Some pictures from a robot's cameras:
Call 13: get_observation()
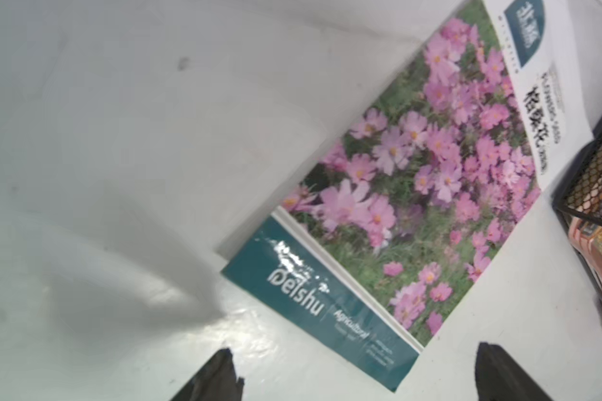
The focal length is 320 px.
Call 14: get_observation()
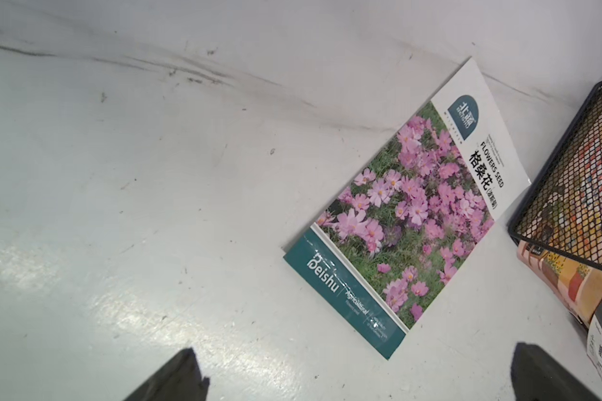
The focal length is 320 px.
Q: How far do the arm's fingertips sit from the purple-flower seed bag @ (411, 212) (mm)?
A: 142 millimeters
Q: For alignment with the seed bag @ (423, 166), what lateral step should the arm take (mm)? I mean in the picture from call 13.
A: Right by 34 millimeters
